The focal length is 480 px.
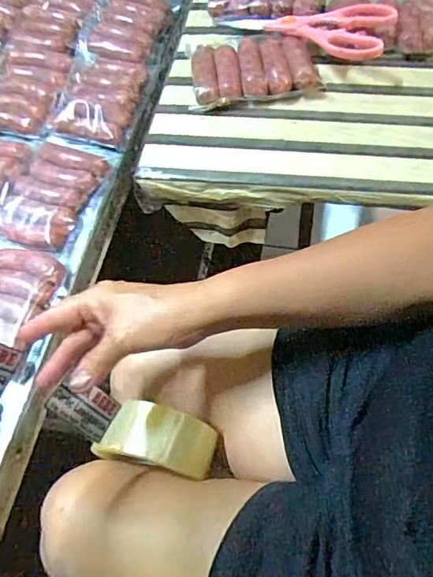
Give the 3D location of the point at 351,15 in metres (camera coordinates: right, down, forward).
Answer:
(0.152, -0.302, 0.505)

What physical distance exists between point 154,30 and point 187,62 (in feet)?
0.52

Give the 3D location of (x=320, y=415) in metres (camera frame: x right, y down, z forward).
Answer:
(0.099, 0.115, 0.435)

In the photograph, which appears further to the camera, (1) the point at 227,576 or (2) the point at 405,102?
(2) the point at 405,102

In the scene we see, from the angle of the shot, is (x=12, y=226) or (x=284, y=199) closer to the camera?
(x=284, y=199)

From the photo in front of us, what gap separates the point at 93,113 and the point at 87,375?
13.75 inches

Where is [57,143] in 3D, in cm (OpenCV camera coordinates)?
(-18.6, -17.9, 62.0)

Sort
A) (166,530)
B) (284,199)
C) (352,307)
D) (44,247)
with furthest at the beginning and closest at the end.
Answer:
(44,247) → (284,199) → (166,530) → (352,307)

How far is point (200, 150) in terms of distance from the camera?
0.51 metres

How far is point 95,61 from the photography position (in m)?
0.65

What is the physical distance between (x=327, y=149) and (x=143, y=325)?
265 mm

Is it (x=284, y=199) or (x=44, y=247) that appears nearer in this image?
(x=284, y=199)

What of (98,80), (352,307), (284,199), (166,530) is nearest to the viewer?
(352,307)

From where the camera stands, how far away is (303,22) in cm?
51.5

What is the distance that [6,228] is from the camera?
0.56 metres

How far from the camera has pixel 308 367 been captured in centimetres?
45.4

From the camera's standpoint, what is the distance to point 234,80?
0.51m

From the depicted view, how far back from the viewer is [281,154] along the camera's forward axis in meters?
0.49

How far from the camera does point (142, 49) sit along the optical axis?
66.1 centimetres

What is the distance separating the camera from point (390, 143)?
476 millimetres

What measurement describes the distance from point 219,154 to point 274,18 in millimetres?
185

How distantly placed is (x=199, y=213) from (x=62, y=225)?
0.15 meters

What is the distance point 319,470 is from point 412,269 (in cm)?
19.2
